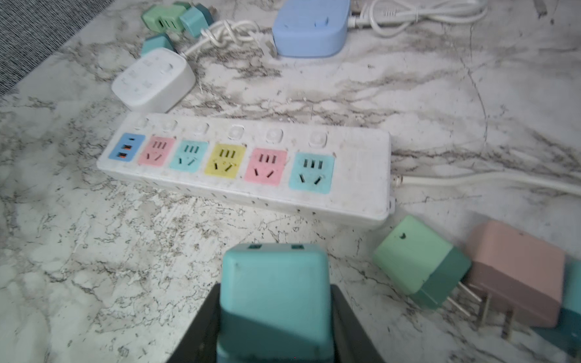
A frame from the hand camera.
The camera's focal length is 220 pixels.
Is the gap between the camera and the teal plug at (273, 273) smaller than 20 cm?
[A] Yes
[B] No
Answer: [A]
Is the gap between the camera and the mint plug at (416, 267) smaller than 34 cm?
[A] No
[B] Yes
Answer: [B]
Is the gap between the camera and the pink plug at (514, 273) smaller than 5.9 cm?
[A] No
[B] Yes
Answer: [A]
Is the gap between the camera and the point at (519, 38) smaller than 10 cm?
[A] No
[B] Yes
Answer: [A]
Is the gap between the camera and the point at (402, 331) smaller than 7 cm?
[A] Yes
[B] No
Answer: [B]
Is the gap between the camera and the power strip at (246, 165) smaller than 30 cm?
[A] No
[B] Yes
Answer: [B]
